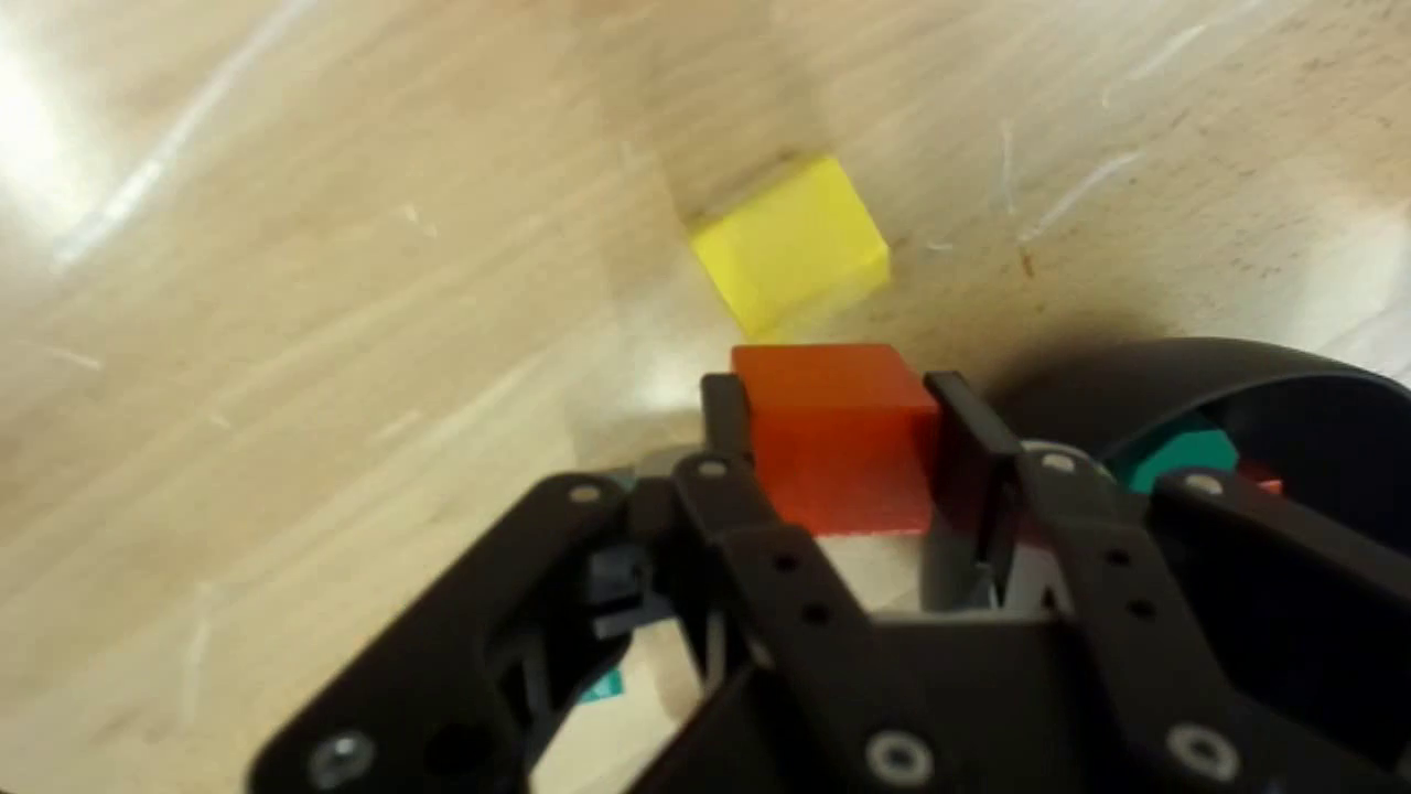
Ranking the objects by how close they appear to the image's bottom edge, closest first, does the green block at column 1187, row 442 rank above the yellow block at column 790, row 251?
yes
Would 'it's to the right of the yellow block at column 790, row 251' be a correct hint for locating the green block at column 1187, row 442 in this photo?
yes
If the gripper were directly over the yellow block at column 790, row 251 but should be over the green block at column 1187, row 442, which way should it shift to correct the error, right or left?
right
